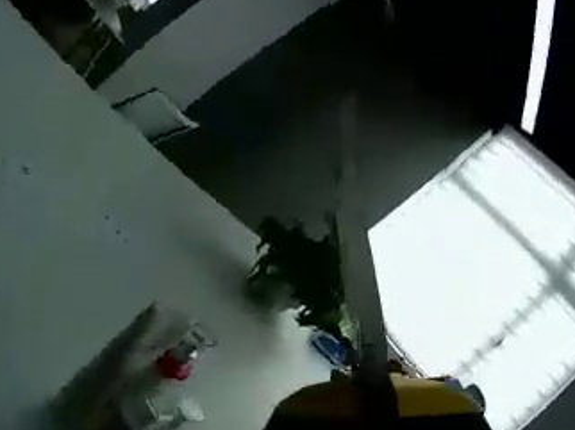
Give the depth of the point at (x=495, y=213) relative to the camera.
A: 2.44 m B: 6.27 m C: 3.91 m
A: 2.44 m
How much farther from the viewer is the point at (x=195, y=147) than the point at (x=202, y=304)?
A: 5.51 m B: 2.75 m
B: 2.75 m
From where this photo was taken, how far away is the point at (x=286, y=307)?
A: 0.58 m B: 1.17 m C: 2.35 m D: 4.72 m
B: 1.17 m
